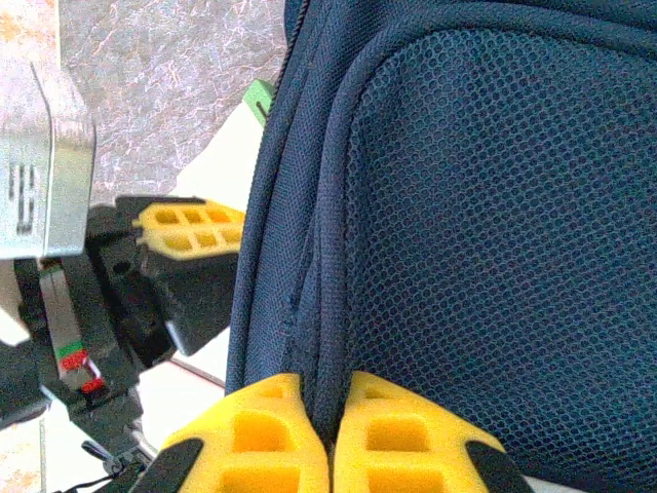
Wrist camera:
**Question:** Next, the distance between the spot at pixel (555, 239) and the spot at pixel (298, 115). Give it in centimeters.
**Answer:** Best guess: 7 cm.

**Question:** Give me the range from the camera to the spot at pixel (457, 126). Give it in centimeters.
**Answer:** About 10 cm from the camera.

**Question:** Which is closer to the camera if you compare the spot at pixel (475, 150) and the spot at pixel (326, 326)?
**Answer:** Looks like the spot at pixel (326, 326).

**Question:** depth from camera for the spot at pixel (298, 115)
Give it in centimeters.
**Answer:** That's 10 cm.

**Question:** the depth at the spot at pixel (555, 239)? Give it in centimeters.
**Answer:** The spot at pixel (555, 239) sits about 10 cm away.

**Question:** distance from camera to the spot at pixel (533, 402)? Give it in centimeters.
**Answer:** Maybe 10 cm.

